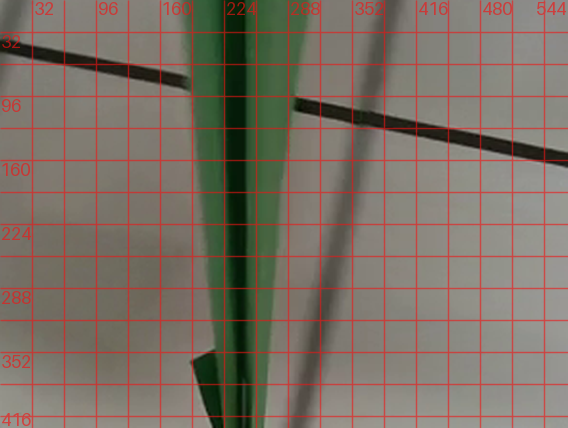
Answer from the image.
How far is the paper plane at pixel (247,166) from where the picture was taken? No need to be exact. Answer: Around 3 inches.
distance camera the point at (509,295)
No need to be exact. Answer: About 7 inches.
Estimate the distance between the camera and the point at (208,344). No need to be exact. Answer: Around 7 inches.
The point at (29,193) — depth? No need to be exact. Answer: The depth is 8 inches.
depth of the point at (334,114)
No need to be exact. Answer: Maybe 8 inches.
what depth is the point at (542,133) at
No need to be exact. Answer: Looks like 8 inches.
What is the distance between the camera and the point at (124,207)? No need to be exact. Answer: The depth is 8 inches.
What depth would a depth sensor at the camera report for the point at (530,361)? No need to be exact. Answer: The point at (530,361) sits about 7 inches away.
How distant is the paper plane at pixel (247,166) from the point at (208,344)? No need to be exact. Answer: 4 inches or so.
